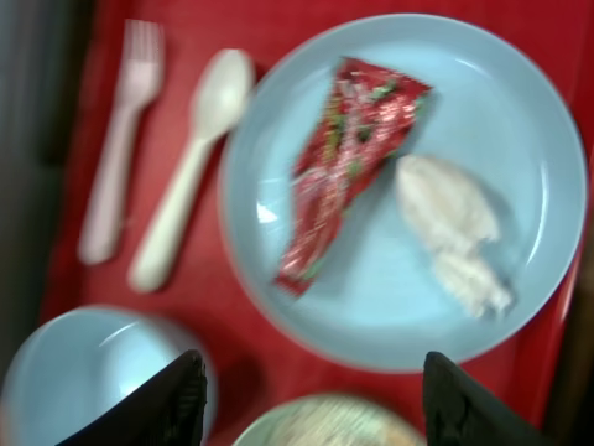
* **depth reading for the blue plate at (402, 309) (meters):** 0.22
* **TCP centering move for the red wrapper at (347, 161) (meters; count right and down as positive):** (+0.02, -0.01)
* **the white napkin at (453, 236) left/right of gripper:** right
* **gripper lateral delta to the blue plate at (402, 309) (meters; positive means right):** +0.05
* **the white napkin at (453, 236) forward offset from fingertips along the gripper's axis (meters):** 0.10
